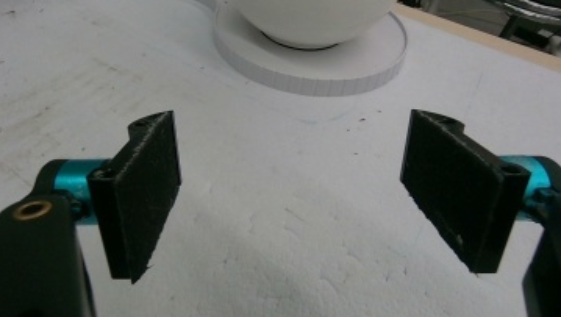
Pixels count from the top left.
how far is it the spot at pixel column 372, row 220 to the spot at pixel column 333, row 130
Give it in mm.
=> About 69 millimeters.
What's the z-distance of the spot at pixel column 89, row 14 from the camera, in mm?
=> Maybe 294 millimeters.
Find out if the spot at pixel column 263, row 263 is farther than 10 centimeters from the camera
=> Yes
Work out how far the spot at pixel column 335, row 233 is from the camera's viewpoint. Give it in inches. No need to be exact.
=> 7 inches or so.
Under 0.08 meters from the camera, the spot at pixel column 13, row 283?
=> Yes
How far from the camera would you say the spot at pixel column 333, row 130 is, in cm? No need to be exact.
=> 23 centimeters from the camera.
